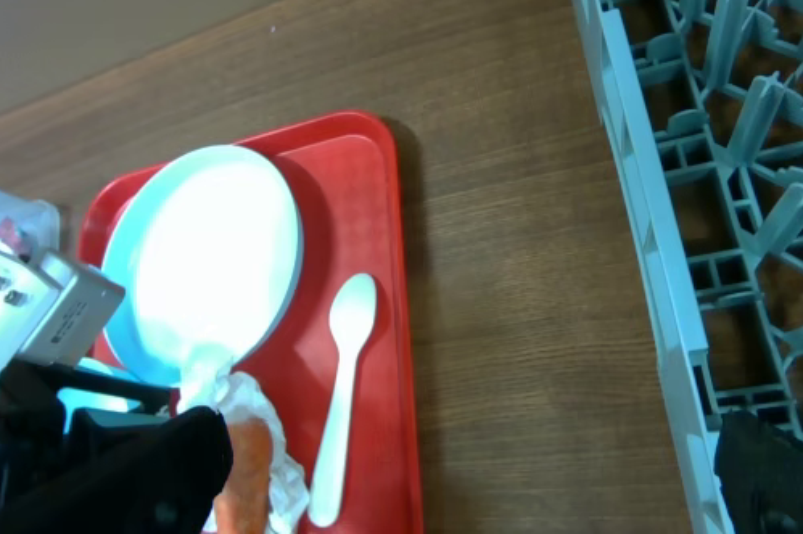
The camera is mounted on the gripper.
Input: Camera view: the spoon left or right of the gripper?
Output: left
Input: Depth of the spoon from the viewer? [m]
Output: 0.345 m
